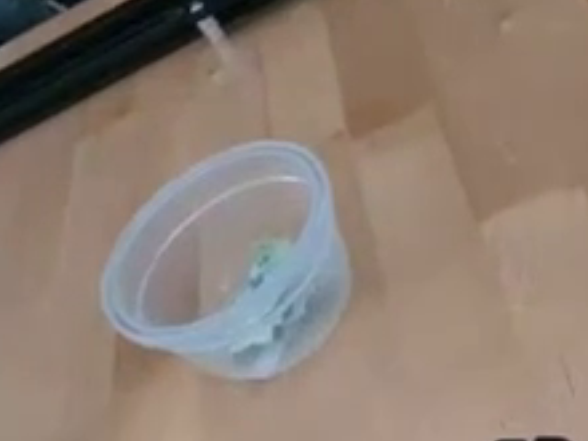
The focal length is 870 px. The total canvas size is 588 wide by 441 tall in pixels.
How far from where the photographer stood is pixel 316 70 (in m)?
0.534

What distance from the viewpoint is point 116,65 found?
66.6 centimetres

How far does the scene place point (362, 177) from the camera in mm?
436

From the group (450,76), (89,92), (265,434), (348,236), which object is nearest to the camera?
(265,434)

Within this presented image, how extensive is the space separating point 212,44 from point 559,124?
30.9 centimetres

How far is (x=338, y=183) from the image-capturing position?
44.4 cm

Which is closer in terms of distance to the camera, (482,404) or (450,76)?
(482,404)

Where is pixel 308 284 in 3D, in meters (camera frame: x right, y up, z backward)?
(0.007, -0.025, -0.344)

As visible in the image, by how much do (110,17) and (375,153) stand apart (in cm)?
33.8

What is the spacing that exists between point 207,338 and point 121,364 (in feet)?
0.353

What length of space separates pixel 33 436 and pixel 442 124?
247mm

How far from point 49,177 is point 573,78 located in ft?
1.181

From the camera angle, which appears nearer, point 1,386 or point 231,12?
point 1,386

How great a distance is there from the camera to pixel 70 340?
466mm

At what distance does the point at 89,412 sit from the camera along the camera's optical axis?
41.6cm

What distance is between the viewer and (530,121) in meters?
0.399

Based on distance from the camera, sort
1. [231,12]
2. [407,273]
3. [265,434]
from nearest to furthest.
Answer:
[265,434] < [407,273] < [231,12]

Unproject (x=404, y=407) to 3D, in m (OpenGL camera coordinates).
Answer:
(0.042, -0.070, -0.320)

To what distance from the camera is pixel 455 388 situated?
313mm

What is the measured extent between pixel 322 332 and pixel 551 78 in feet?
0.551

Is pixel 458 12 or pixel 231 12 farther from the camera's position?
pixel 231 12

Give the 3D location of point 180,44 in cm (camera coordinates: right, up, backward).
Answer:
(-7.6, 12.2, -65.5)

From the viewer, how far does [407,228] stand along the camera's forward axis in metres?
0.392
